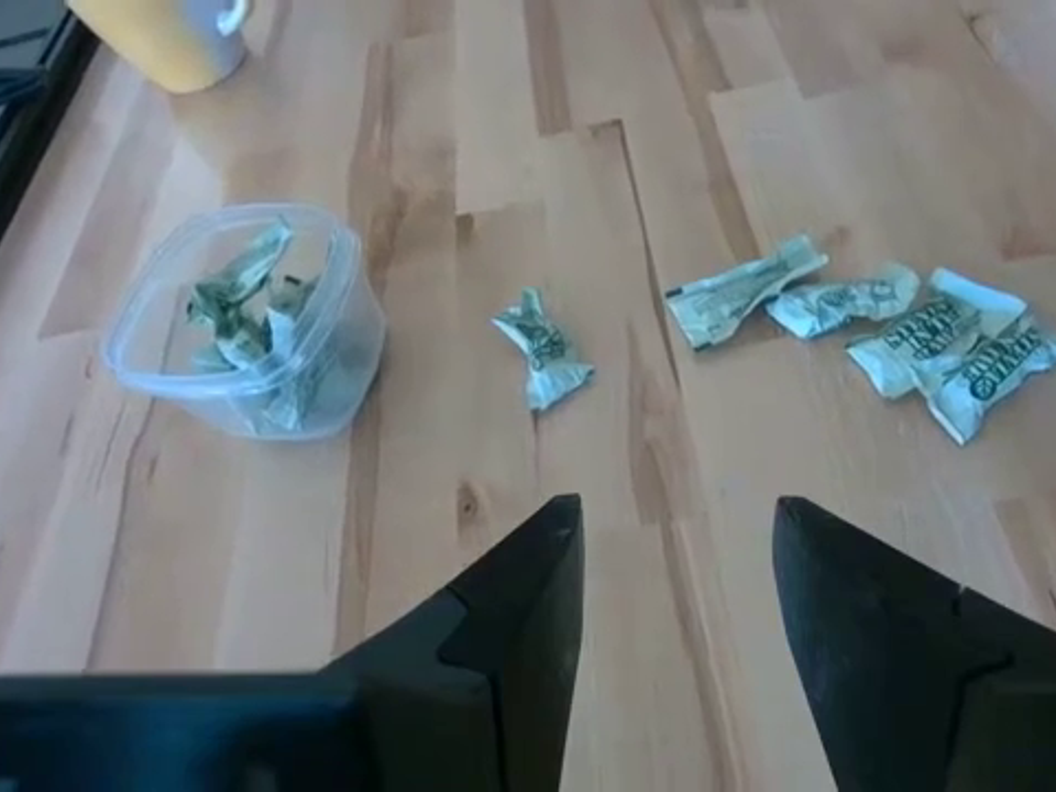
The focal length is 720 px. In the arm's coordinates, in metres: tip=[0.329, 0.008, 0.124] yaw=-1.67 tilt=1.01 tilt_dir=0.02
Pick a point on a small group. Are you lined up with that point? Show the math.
Small group: pixel (887, 320)
Spot straight below the gripper: (733, 718)
Error right in the picture ≈ 0.070 m
Error up in the picture ≈ 0.130 m
Picture right, in the arm's axes = (cos(yaw), sin(yaw)) = (cos(-1.67), sin(-1.67)) = (-0.099, -0.995)
Picture up, in the arm's axes = (-sin(yaw), cos(yaw)) = (0.995, -0.099)
Move = error right * picture right + error up * picture up = 0.070 * (-0.099, -0.995) + 0.130 * (0.995, -0.099) = (0.122, -0.083) m
Target = tip + move = (0.329, 0.008) + (0.122, -0.083) = (0.451, -0.075) m
Length of the move = sqrt(0.122^2 + (-0.083)^2) = 0.148 m
Lined up (within 0.02 m)? 0.148 >= 0.02, so no
